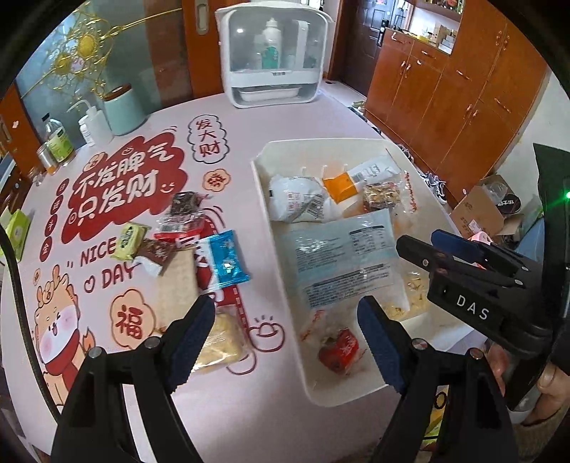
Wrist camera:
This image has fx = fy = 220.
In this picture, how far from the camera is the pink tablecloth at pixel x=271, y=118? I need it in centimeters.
47.1 cm
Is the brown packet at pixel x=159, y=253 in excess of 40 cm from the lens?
no
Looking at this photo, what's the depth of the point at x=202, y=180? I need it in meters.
0.355 m
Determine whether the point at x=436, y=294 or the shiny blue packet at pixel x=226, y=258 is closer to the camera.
the point at x=436, y=294
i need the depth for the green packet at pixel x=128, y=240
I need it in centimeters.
27.0 cm
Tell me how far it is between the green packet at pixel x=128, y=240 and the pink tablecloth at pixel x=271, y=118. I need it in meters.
0.412 m
